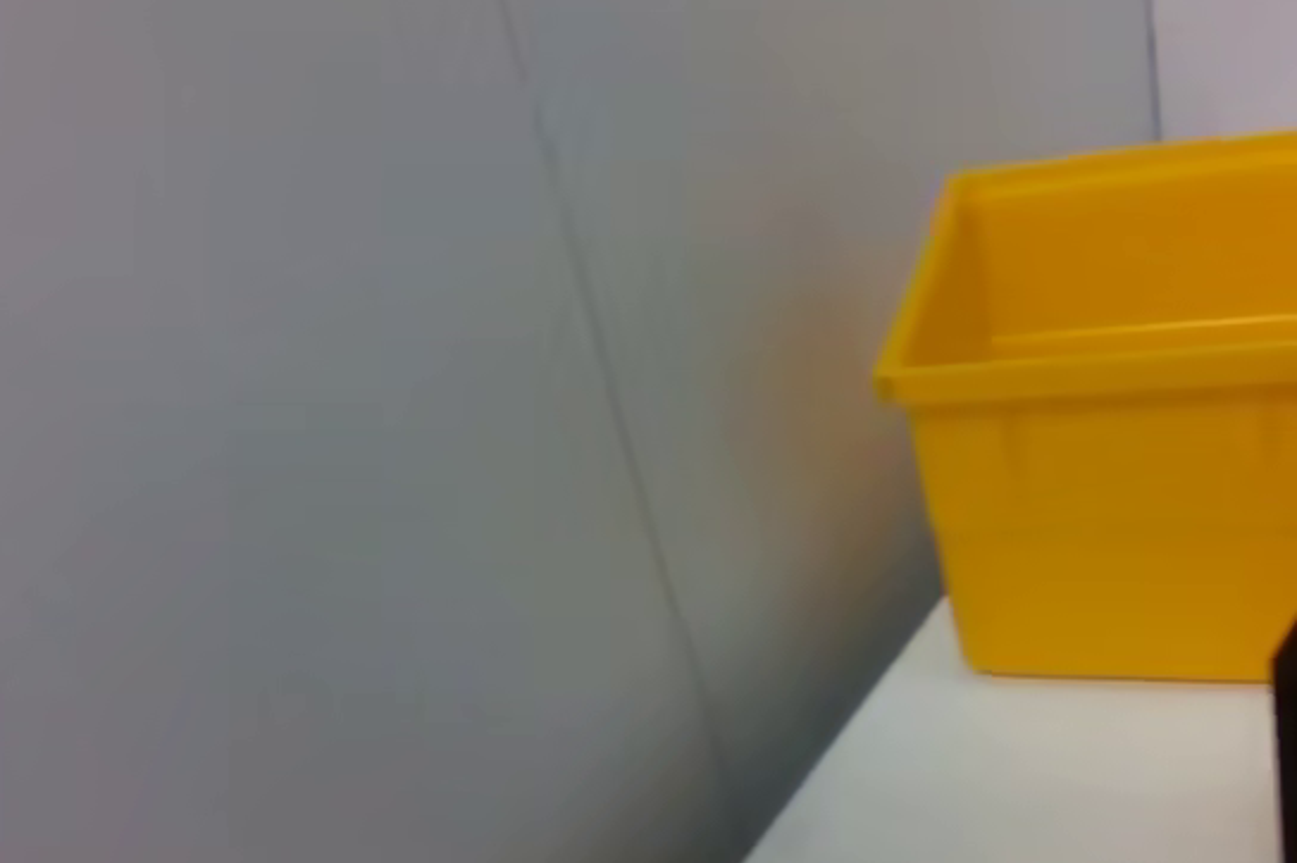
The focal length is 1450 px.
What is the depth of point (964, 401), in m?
0.407
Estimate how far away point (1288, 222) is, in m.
0.462
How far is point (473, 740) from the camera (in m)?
0.382
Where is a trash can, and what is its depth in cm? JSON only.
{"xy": [1107, 454], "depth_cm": 39.9}
